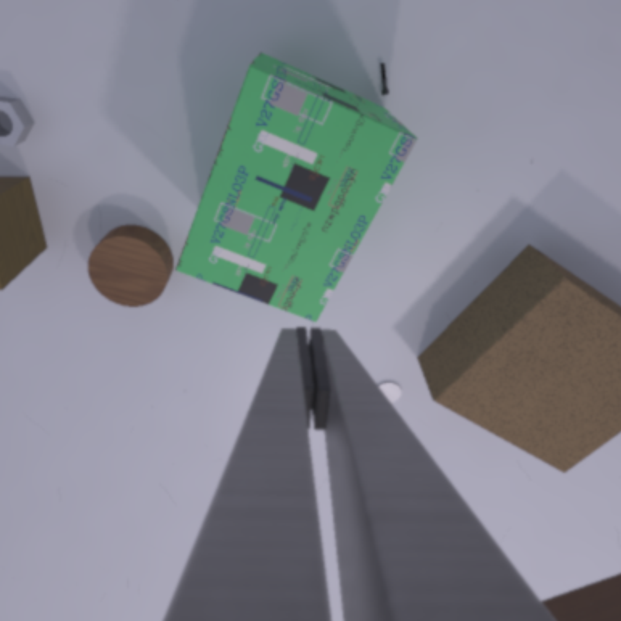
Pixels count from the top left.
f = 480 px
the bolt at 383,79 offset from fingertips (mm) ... right by 56, up by 34 and forward by 202
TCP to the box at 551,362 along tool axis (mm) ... 154
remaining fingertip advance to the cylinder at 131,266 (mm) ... 191
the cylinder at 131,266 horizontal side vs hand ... left
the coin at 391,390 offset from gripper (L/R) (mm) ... right by 88
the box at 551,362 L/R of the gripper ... right
